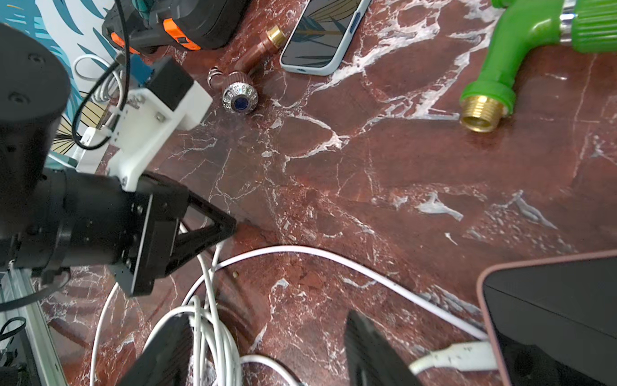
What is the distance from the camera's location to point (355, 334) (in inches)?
4.13

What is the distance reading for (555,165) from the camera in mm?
187

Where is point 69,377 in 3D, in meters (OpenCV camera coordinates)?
(-0.284, 0.203, 0.345)

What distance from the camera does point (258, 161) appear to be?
0.987ft

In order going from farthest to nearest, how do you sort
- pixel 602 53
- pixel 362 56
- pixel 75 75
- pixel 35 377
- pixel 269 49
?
pixel 75 75 → pixel 35 377 → pixel 269 49 → pixel 362 56 → pixel 602 53

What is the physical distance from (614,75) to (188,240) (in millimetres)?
288

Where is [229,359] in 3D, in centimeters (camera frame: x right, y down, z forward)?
(-5.9, 11.1, 22.7)

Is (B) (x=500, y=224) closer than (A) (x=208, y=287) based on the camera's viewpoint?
Yes

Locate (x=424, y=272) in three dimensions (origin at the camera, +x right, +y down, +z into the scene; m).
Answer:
(0.068, 0.043, 0.203)

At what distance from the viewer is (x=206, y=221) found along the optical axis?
0.298m

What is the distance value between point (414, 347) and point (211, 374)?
0.520ft

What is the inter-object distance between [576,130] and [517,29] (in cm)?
6.3

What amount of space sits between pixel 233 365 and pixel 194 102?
0.593ft

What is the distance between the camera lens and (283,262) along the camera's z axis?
252 millimetres

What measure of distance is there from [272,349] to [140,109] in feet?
0.615

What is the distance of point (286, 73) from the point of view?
322 millimetres

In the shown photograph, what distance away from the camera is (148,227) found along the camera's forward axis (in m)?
0.174

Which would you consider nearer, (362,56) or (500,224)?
(500,224)

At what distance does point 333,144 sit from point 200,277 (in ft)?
0.560

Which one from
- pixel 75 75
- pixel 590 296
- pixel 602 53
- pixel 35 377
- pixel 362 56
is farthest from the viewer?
pixel 75 75

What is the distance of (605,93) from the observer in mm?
185

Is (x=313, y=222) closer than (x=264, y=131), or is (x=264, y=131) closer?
(x=313, y=222)

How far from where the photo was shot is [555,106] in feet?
0.637
